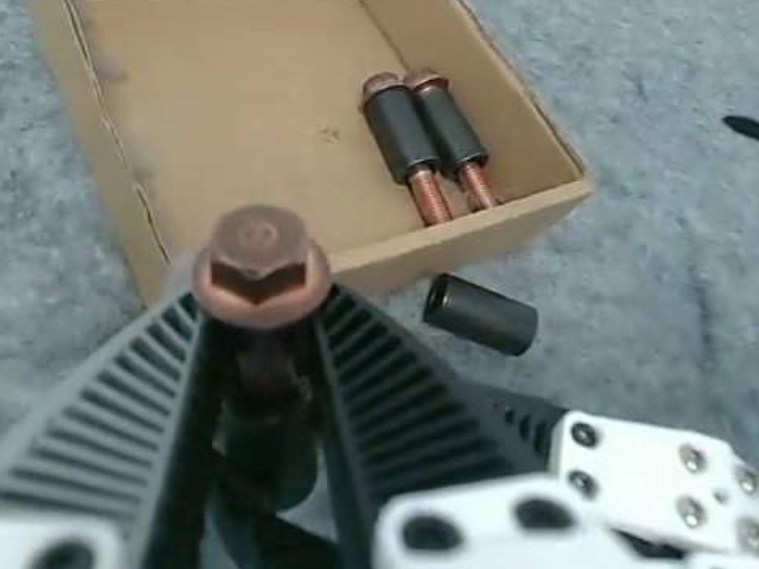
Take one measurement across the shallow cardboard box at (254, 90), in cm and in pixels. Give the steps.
Physical size: about 16.5 cm
Edge pixels: (63, 97), (520, 82)
Size in pixels = sqrt((520 - 63)^2 + (97 - 82)^2) = 457 px
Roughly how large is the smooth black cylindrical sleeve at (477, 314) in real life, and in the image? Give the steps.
Physical size: about 3.6 cm
Edge pixels: (427, 295), (535, 336)
Size in pixels = sqrt((535 - 427)^2 + (336 - 295)^2) = 116 px
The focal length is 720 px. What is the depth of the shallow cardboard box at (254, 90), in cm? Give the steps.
Distance = focal length * physical size / size in pixels = 720 * 16.5 / 457 = 26.0 cm
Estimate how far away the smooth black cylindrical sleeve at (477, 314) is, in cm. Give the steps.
Distance = focal length * physical size / size in pixels = 720 * 3.6 / 116 = 22.3 cm
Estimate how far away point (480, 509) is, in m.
0.072
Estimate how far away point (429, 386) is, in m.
0.092
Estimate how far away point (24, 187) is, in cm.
21.9
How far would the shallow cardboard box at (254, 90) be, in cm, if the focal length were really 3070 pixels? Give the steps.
Distance = focal length * physical size / size in pixels = 3070 * 16.5 / 457 = 110.8 cm
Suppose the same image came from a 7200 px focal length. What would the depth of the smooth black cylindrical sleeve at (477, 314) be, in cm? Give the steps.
Distance = focal length * physical size / size in pixels = 7200 * 3.6 / 116 = 223.4 cm
